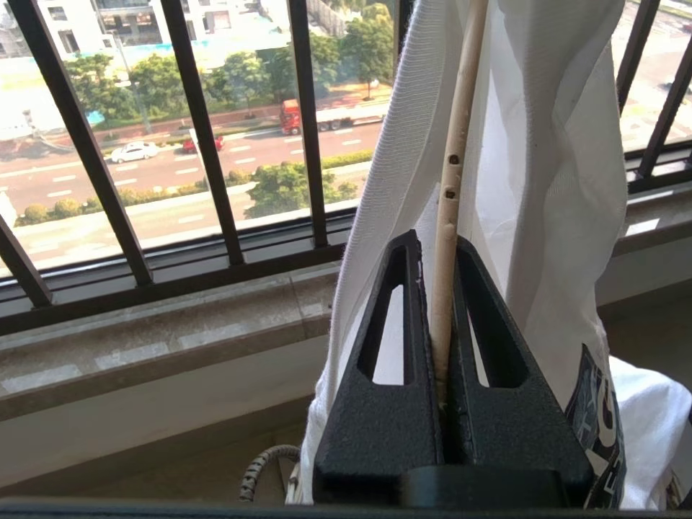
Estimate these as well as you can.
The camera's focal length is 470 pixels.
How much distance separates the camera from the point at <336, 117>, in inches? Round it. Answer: 27
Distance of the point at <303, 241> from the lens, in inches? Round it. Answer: 29
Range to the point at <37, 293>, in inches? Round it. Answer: 26
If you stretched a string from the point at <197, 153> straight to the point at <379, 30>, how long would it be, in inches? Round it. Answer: 12
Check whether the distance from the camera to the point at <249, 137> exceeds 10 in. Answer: Yes
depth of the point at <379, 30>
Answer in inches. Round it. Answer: 24
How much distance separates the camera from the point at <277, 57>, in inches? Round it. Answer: 24
